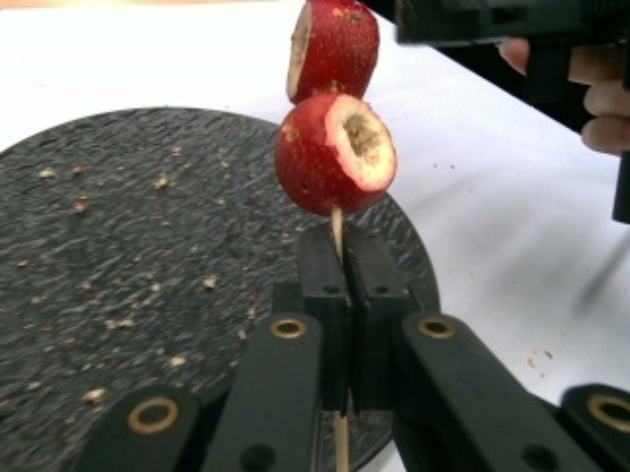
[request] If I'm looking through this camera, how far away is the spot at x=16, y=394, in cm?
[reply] I'd estimate 12.5 centimetres.
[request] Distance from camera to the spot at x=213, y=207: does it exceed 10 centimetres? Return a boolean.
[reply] True
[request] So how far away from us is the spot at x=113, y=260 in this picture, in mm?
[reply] About 177 millimetres from the camera.
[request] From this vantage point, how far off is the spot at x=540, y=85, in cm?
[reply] Estimated at 20.6 centimetres.
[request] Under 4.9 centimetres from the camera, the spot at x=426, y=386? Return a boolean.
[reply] False
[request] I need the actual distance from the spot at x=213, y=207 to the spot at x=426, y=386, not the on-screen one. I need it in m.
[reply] Best guess: 0.170 metres.
